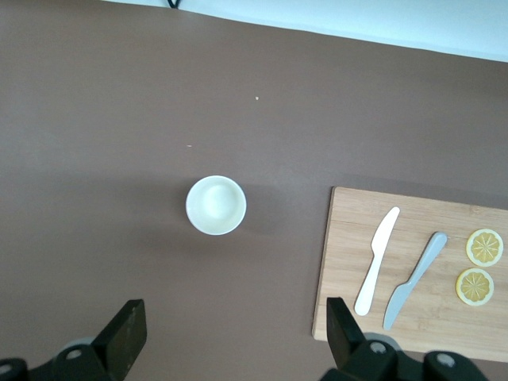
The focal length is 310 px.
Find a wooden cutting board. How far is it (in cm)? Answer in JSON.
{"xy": [434, 321], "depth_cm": 47.3}
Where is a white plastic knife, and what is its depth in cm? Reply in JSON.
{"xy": [382, 236], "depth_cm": 46.6}
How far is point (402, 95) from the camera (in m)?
0.479
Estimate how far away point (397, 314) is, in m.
0.470
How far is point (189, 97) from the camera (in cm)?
47.0
